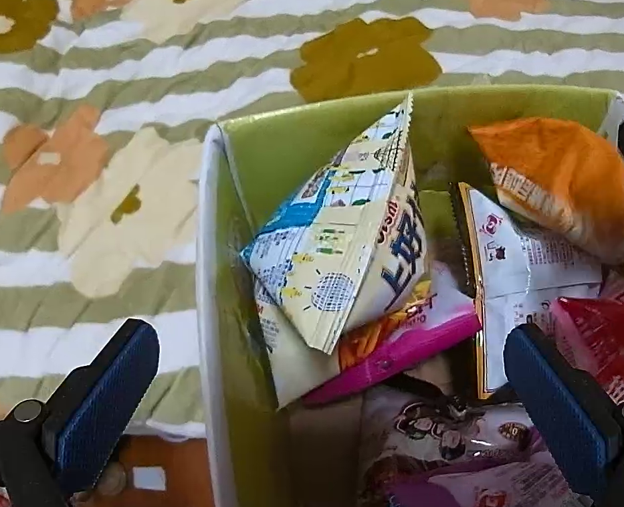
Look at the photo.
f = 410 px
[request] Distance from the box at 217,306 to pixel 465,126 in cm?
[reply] about 16.1 centimeters
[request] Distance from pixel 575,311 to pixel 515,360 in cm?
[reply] about 8.1 centimeters
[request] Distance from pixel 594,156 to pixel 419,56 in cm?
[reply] about 54.2 centimeters
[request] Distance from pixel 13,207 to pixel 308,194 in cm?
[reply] about 56.9 centimeters
